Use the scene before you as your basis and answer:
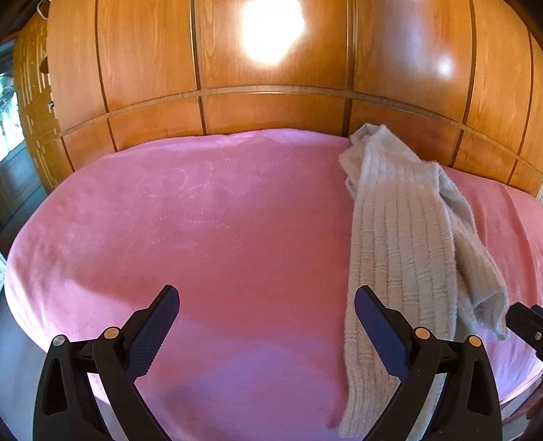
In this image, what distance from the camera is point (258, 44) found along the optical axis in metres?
0.376

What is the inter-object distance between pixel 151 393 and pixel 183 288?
0.117m

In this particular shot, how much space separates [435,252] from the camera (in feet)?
0.521

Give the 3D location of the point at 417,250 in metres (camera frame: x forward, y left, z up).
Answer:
(0.177, -0.144, -0.028)

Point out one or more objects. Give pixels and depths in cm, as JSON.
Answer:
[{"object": "wooden panelled wall", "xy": [268, 63], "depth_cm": 40.9}, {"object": "pink blanket", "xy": [197, 239], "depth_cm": 25.9}]

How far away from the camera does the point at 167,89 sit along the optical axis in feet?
1.505

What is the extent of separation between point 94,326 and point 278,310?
0.674 feet

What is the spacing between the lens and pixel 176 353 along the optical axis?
0.505ft

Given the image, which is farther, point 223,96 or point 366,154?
point 223,96

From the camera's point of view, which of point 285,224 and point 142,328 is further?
point 285,224

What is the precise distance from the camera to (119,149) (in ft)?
1.905

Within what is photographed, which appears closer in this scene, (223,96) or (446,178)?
(446,178)

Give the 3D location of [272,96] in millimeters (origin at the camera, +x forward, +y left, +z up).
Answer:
(463, -2, 299)

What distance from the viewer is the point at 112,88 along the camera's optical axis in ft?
1.437

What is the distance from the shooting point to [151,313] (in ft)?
0.252

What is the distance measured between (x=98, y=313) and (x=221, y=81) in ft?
1.740

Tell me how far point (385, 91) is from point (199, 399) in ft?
2.073

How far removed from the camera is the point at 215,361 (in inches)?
6.00
